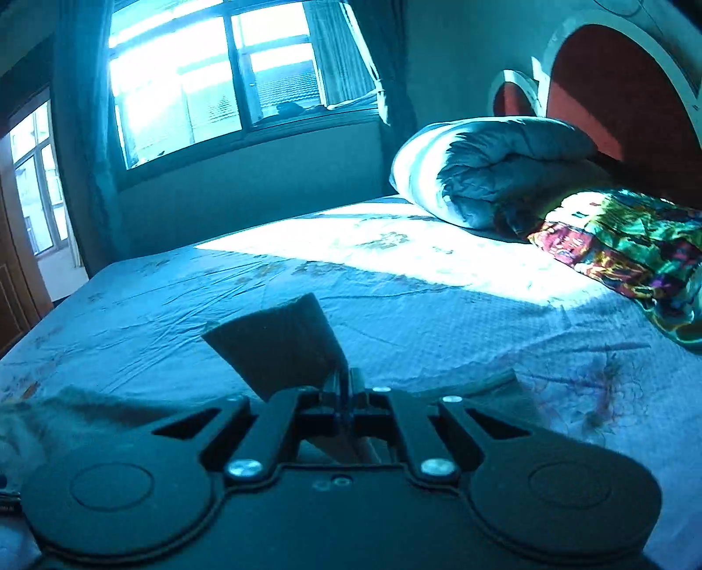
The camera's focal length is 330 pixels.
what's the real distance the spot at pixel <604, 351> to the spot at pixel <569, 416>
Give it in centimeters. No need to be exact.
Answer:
Roughly 11 cm in a straight line.
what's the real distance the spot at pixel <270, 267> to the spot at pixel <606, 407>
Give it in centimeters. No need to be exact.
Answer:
Roughly 67 cm in a straight line.
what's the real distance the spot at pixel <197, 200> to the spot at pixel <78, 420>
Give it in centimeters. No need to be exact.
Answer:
Roughly 156 cm in a straight line.
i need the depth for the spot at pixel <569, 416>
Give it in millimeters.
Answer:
Around 223 mm.
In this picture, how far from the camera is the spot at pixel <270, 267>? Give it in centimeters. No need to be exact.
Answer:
Maybe 72 cm.
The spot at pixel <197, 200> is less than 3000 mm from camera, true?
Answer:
Yes.
